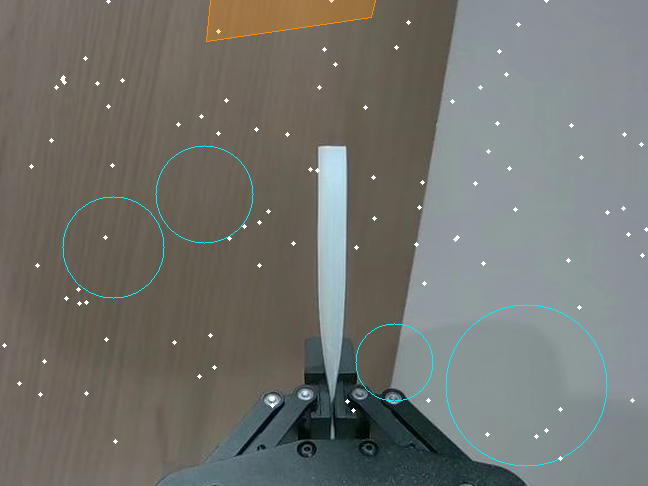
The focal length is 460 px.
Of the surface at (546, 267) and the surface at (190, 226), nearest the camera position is the surface at (190, 226).
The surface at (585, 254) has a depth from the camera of 0.546 metres.
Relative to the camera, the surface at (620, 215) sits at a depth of 0.524 metres.
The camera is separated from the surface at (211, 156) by 0.344 metres.
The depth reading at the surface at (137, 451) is 0.338 metres.
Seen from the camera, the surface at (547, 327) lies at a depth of 0.572 metres.
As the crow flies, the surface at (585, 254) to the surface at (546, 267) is 0.047 metres.
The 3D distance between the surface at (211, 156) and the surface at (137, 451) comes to 0.232 metres.
